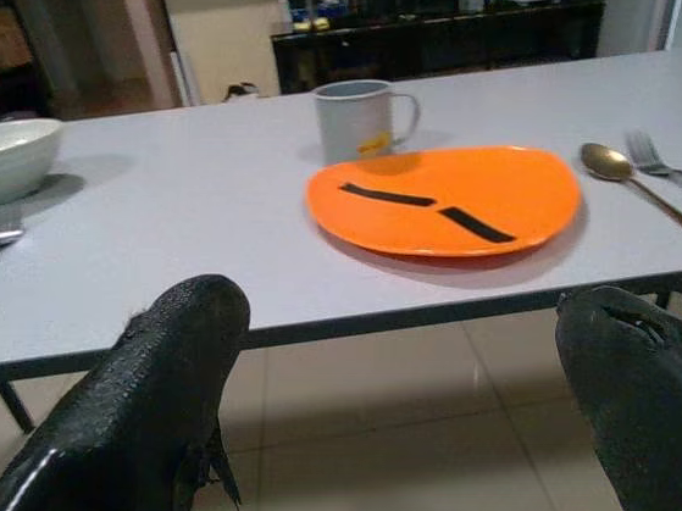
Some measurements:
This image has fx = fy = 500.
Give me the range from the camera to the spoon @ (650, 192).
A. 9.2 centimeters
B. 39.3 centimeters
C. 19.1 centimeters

B

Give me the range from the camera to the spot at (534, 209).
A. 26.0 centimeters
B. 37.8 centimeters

B

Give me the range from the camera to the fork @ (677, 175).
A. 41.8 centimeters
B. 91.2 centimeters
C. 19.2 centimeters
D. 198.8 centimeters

A

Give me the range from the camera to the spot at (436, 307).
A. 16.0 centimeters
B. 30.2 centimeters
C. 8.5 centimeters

B

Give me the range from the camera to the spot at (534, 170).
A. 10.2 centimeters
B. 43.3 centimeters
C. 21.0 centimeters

B

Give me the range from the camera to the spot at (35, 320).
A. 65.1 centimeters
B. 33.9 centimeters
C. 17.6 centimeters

B

